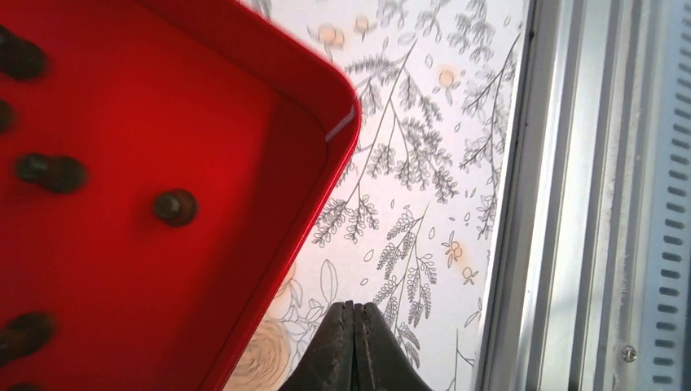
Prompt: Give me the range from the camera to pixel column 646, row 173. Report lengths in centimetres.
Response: Somewhere near 22.6 centimetres.

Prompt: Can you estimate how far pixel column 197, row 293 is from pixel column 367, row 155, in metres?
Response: The distance is about 0.103 metres.

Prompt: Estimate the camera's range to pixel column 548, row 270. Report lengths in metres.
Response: Pixel column 548, row 270 sits about 0.204 metres away.

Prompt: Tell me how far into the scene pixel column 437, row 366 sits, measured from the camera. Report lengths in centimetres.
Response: 18.5 centimetres, roughly.

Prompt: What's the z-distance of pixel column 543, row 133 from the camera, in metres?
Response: It's roughly 0.210 metres from the lens.

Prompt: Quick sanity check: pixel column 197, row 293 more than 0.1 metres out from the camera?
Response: yes

